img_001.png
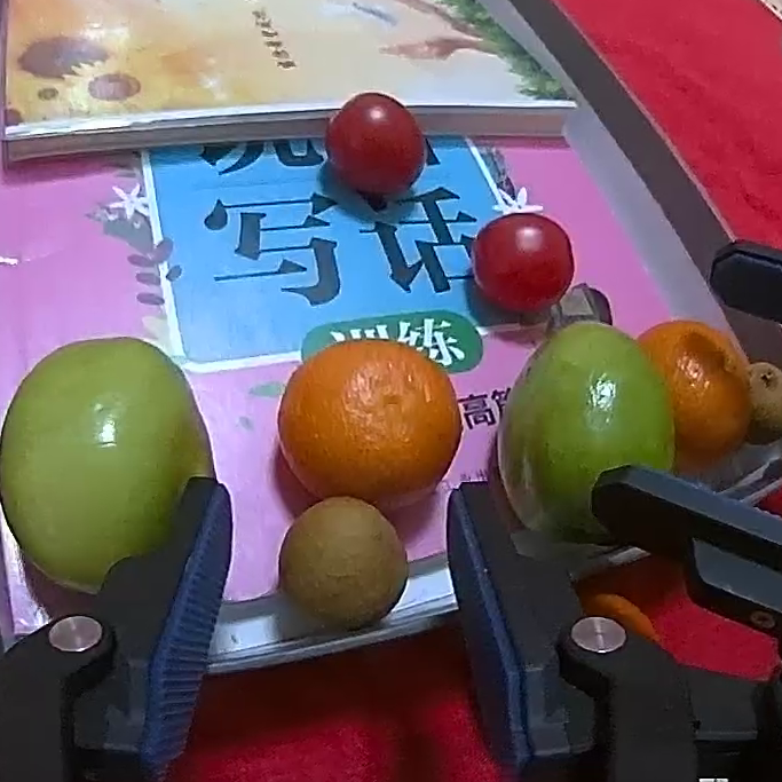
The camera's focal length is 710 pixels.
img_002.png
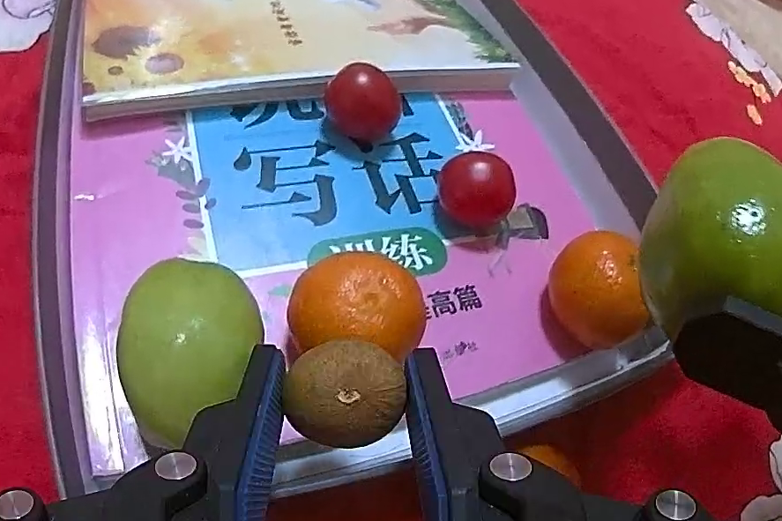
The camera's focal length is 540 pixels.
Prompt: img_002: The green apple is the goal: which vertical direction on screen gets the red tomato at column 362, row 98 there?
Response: down

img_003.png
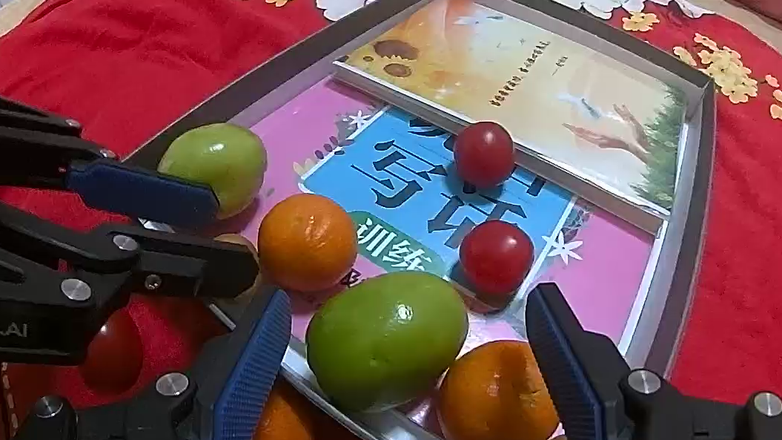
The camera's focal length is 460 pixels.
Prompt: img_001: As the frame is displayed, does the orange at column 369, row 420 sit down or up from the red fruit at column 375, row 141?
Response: down

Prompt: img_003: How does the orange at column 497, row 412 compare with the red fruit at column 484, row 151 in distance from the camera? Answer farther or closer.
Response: closer

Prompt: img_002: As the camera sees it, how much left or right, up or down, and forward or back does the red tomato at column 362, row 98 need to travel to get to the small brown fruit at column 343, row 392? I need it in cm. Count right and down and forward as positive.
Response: [-0.6, +8.1, -9.7]

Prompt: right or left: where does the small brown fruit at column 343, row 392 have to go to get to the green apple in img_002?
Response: left

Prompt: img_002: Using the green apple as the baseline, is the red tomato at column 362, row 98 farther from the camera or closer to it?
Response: farther

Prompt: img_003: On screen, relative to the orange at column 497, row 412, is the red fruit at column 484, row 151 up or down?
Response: up

